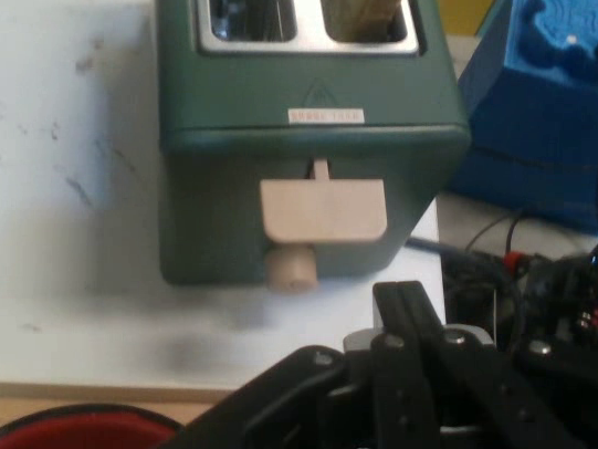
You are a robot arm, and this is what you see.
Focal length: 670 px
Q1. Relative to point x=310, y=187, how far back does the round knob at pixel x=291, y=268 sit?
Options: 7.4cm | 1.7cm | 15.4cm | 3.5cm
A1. 7.4cm

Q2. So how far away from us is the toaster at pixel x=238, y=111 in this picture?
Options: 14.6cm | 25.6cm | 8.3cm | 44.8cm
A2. 25.6cm

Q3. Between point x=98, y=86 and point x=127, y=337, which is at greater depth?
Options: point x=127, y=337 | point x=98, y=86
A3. point x=98, y=86

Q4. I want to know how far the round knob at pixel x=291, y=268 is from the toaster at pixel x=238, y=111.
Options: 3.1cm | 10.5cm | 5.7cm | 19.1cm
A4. 10.5cm

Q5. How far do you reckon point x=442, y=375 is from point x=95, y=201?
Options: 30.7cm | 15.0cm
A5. 30.7cm

